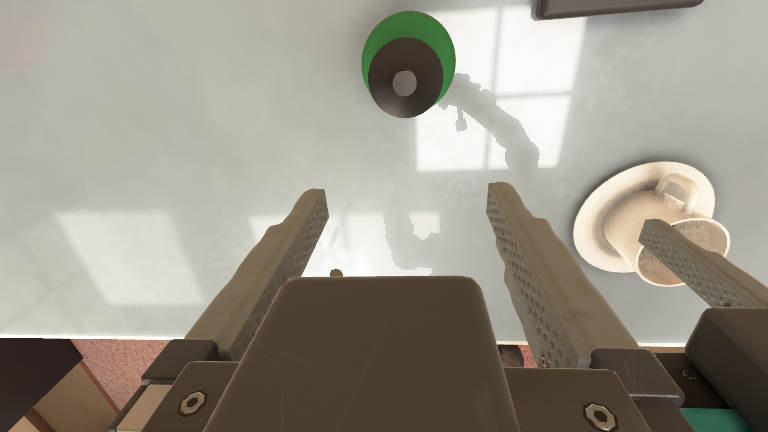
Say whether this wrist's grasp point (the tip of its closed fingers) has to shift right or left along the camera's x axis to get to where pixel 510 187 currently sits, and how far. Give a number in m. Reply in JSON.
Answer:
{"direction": "right", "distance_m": 0.048}

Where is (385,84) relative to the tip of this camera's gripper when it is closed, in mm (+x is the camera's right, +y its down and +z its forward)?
(-10, -74, 37)

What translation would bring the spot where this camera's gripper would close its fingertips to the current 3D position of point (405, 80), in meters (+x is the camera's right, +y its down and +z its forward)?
(0.002, -0.071, 0.023)

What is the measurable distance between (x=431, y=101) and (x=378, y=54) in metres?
0.04

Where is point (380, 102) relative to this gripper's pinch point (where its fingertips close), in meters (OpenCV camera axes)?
(-0.013, -0.067, 0.048)

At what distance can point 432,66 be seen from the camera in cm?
20.3

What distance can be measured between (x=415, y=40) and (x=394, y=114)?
4.5 centimetres

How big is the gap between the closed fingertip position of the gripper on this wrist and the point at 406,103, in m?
0.08

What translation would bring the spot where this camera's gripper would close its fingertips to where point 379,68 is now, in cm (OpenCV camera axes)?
(-1.4, -8.4, 3.7)

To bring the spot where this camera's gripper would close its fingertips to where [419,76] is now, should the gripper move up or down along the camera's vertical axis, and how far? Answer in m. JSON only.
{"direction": "up", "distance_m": 0.076}

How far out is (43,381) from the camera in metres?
1.84

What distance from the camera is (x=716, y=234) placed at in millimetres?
398

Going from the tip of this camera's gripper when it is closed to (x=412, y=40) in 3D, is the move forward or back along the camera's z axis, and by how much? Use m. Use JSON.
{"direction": "forward", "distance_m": 0.030}

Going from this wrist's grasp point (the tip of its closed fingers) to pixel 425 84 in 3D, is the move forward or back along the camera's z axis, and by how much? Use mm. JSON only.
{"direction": "forward", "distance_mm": 36}

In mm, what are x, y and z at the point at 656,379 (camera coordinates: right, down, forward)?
(53, 32, 65)

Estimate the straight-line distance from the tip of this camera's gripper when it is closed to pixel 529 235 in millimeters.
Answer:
68

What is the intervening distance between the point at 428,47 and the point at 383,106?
0.145ft

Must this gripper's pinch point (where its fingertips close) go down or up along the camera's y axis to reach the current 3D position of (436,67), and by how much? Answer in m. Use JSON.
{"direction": "up", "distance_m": 0.084}

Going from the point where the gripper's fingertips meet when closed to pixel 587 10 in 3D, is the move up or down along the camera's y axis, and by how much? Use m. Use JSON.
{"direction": "up", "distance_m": 0.205}

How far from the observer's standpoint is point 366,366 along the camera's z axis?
0.04 m
